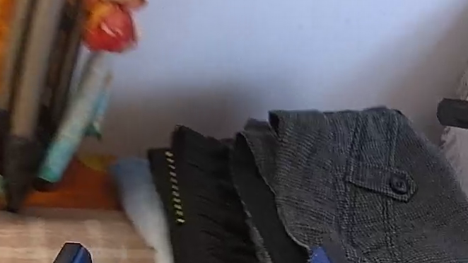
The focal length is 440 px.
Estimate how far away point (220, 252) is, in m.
0.266
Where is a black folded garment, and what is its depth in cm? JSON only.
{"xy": [211, 234], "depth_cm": 27.8}
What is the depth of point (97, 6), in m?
0.263
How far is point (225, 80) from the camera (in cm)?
40.5
